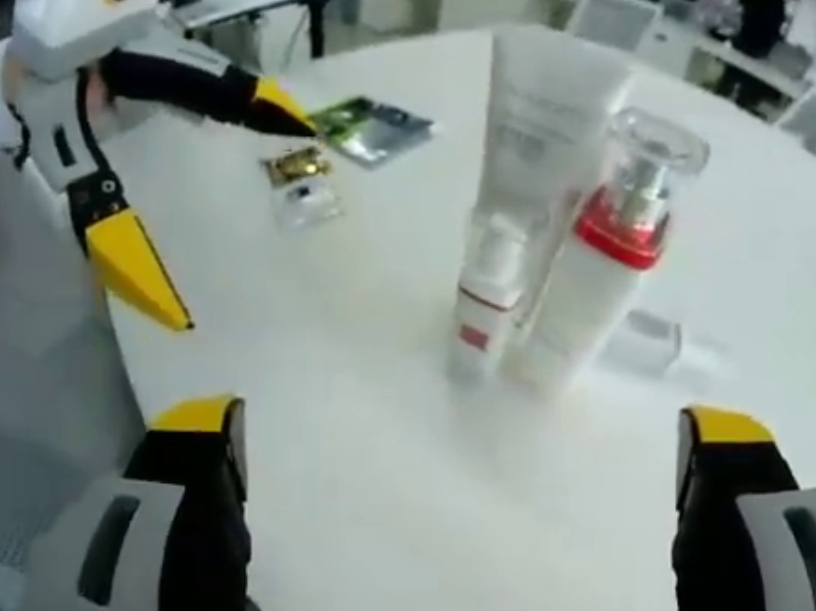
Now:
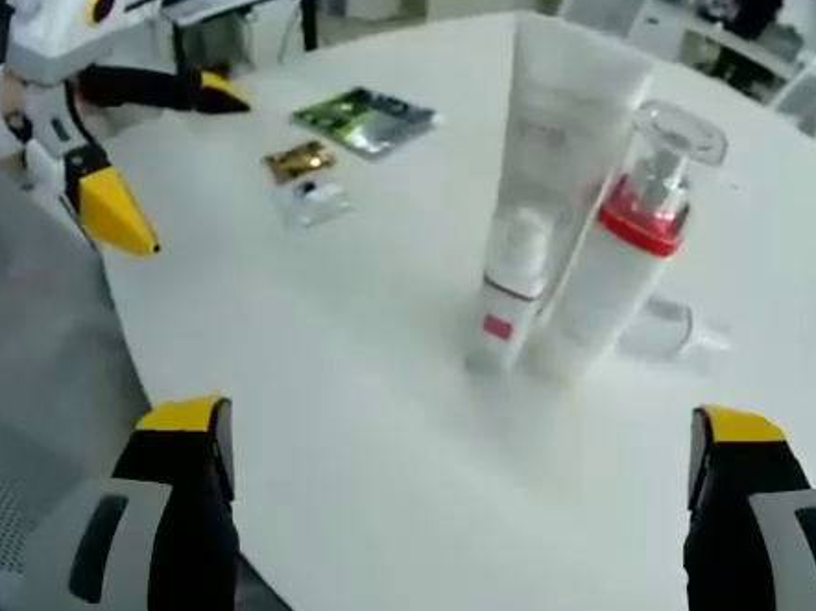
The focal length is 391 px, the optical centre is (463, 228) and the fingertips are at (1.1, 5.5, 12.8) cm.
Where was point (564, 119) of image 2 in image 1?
[542, 126]
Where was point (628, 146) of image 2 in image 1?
[605, 154]
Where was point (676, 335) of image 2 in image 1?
[665, 353]
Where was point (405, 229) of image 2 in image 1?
[396, 237]
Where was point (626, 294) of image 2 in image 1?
[606, 307]
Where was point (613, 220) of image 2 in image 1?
[591, 231]
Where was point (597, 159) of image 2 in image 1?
[575, 168]
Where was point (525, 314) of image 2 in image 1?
[501, 325]
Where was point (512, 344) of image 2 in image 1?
[490, 355]
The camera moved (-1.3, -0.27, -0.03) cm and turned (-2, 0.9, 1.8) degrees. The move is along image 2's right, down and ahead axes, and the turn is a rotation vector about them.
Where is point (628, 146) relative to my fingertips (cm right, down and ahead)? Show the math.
Same point in image 1: (605, 154)
Lens distortion: too large to triangulate
Depth ~ 14.5 cm
Right of the camera ~ 6.6 cm
Down from the camera ~ -3.3 cm
Offset = (right, down, depth) - fingertips = (6.6, -3.3, 14.5) - (1.1, 5.5, 12.8) = (5.5, -8.8, 1.7) cm
Is that point where the fingertips would close? no
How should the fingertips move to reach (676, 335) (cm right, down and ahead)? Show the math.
Same point in image 1: (665, 353)
Lens distortion: too large to triangulate
Depth ~ 23.0 cm
Right of the camera ~ 14.4 cm
Down from the camera ~ 7.3 cm
Offset = (right, down, depth) - fingertips = (14.4, 7.3, 23.0) - (1.1, 5.5, 12.8) = (13.3, 1.8, 10.2) cm
Is that point where the fingertips would close? no
